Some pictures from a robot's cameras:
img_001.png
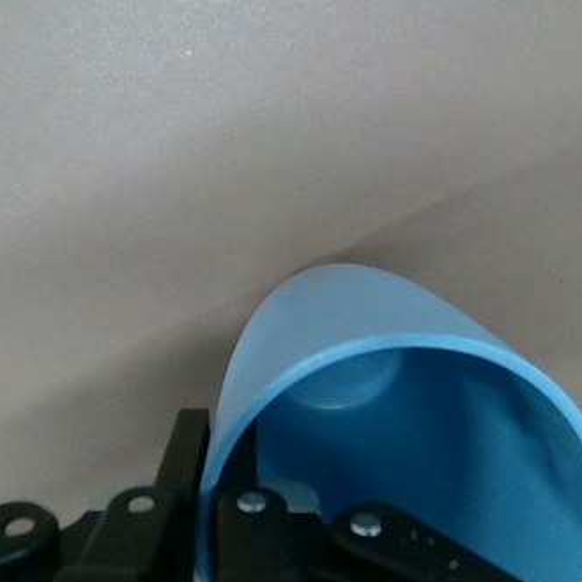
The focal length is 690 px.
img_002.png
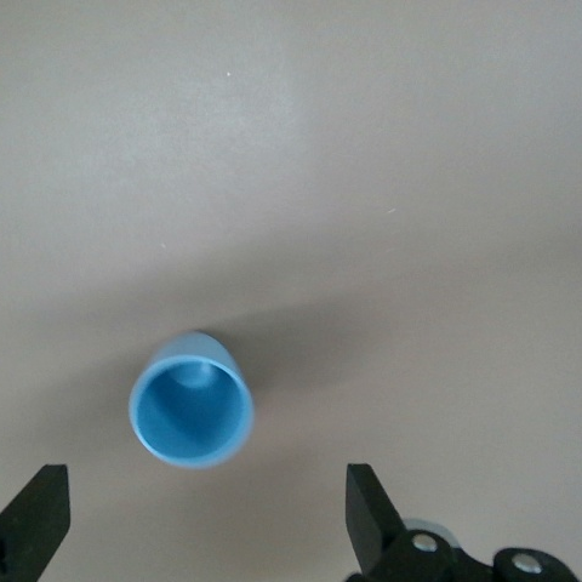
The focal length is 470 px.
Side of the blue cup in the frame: left.
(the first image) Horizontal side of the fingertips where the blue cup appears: right
